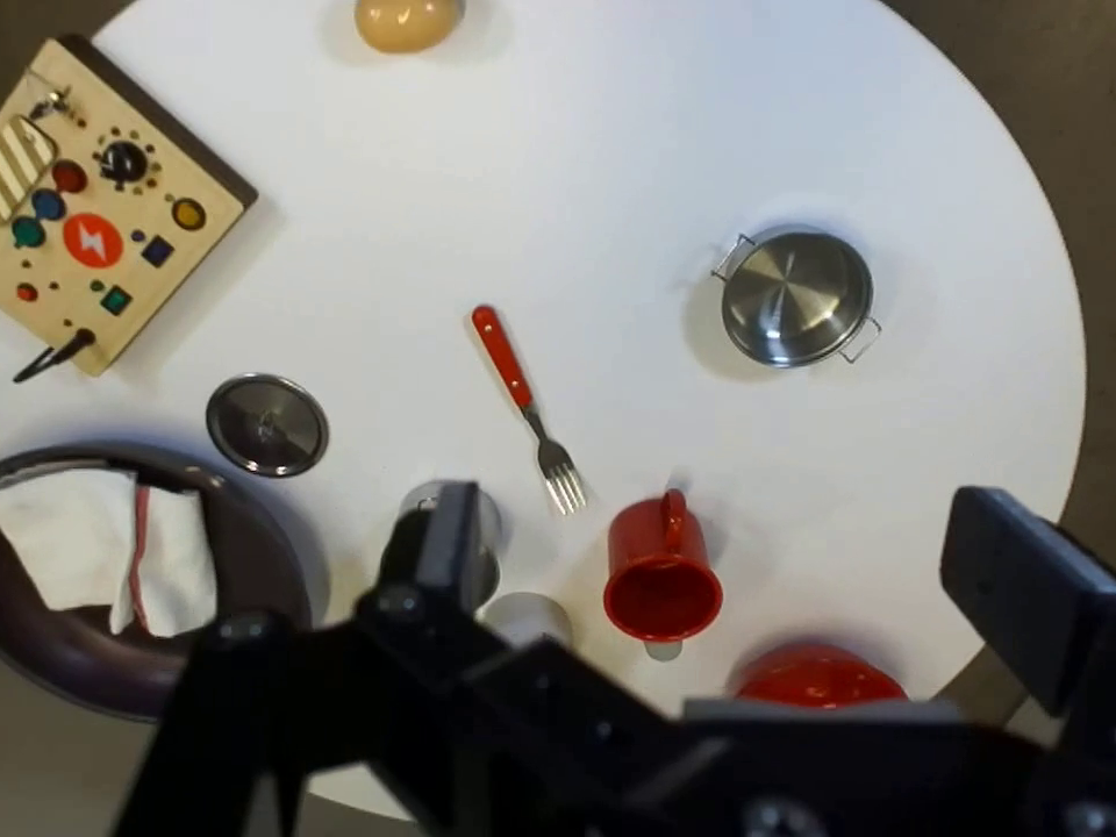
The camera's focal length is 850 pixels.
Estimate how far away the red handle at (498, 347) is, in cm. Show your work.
Physical span ≈ 8.6 cm
Opposite edges: (478, 306), (527, 404)
Span in pixels = √((527 − 478)² + (404 − 306)²) = 110 px
Distance from the camera = focal length × physical span ÷ span in pixels = 850 × 8.6 ÷ 110 = 66.5 cm
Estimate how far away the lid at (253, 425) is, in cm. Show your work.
Physical span ≈ 9.9 cm
Opposite edges: (207, 425), (327, 425)
Span in pixels = 327 − 207 = 120 px
Distance from the camera = focal length × physical span ÷ span in pixels = 850 × 9.9 ÷ 120 = 70.1 cm
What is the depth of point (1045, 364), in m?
0.630
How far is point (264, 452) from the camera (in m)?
0.710
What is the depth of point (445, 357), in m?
0.654
